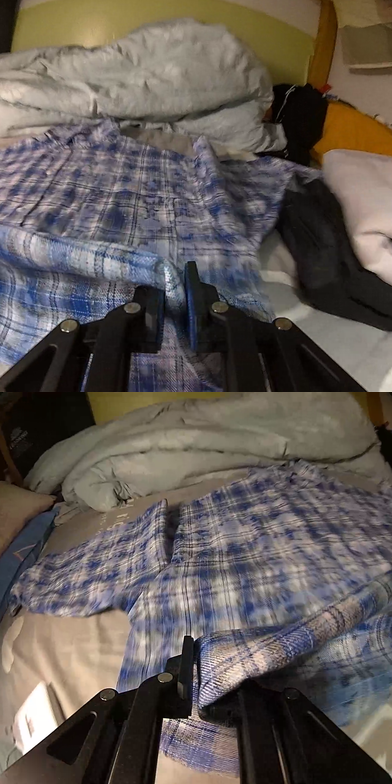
<question>camera to point (229, 160) distance pls
Give it in cm. Tell me briefly.</question>
<answer>The depth is 39.6 cm.</answer>
<question>Which has more distance from the camera: the crumpled pale grey duvet at (108, 83) or point (298, 96)? Tell me briefly.</question>
<answer>Point (298, 96) sits farther back.</answer>
<question>Point (332, 332) — depth? Give it in cm. Tell me briefly.</question>
<answer>Roughly 13.4 cm from the viewpoint.</answer>
<question>Depth of point (91, 68) from the viewer? Give it in cm. Tell me briefly.</question>
<answer>Maybe 50.0 cm.</answer>
<question>quick q: point (122, 44) under 30 cm from the cam? True or false?</question>
<answer>false</answer>
